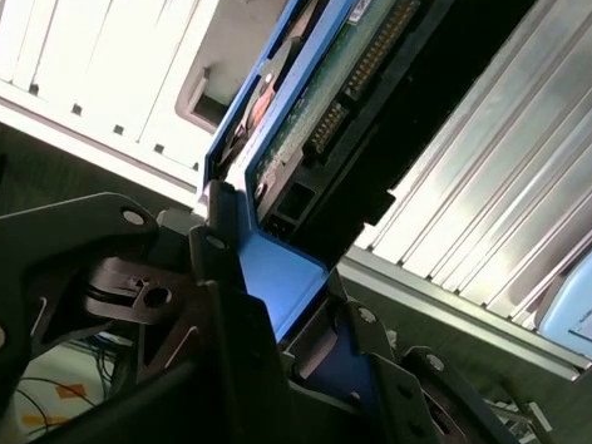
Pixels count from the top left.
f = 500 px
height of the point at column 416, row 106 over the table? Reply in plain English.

Measured up from the table, the point at column 416, row 106 is at 340 millimetres.

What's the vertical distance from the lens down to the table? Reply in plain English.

The lens's height over the table is 459 millimetres.

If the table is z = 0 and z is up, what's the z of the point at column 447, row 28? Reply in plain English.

The point at column 447, row 28 is 342 millimetres above the table.

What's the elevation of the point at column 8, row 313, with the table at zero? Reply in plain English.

Measured up from the table, the point at column 8, row 313 is at 399 millimetres.

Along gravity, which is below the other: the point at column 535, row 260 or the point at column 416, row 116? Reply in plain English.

Of the point at column 535, row 260 and the point at column 416, row 116, the point at column 535, row 260 is lower.

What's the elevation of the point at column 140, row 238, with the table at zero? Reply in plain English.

Relative to the table, the height of the point at column 140, row 238 is 360 millimetres.

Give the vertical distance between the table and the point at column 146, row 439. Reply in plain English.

The point at column 146, row 439 is 411 millimetres above the table.

